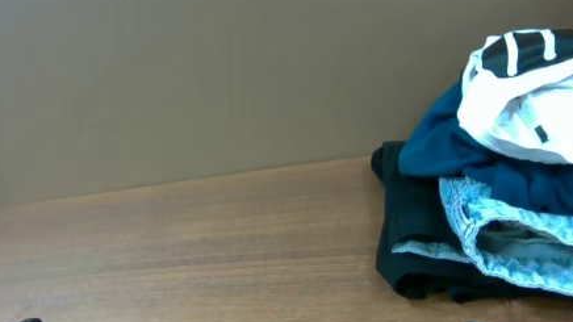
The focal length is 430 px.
Estimate the distance between the camera and the surface at column 539, row 228. (Unit: cm) Answer in a sentence.

The camera is 29.5 cm from the surface at column 539, row 228.

In this image, which is closer: the surface at column 518, row 84 or the surface at column 150, row 71? Tell me briefly.

That would be the surface at column 518, row 84.

distance from camera to the surface at column 350, row 195 (cm)? Tell me briefly.

That's 52.8 cm.

Which of the surface at column 122, row 184 and the surface at column 363, row 254 is the camera farther from? Tell me briefly.

The surface at column 122, row 184 lies farther out.

